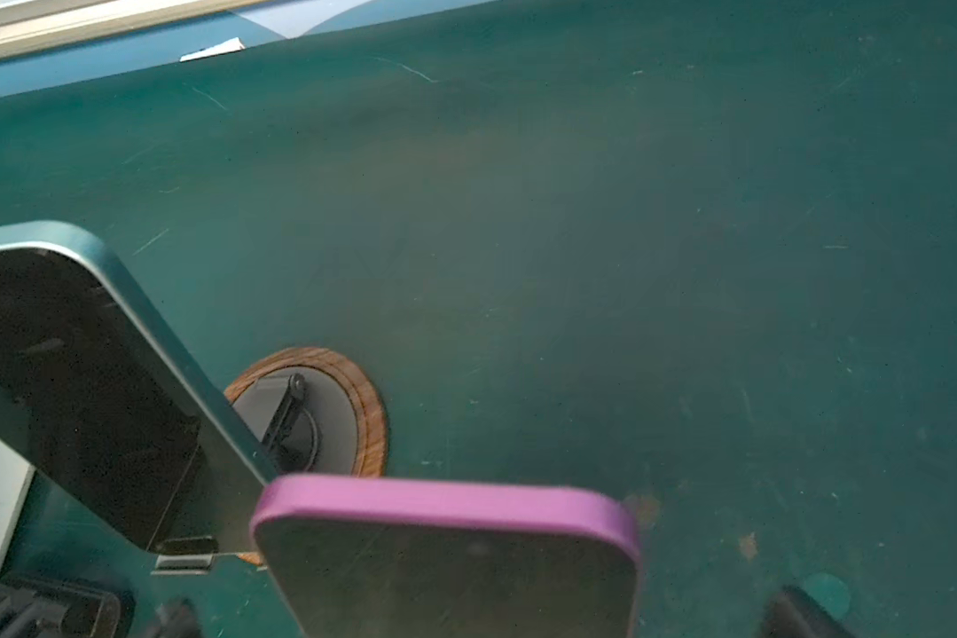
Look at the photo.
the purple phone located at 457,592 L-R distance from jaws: 0.001 meters to the left
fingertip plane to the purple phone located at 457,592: 0.015 meters
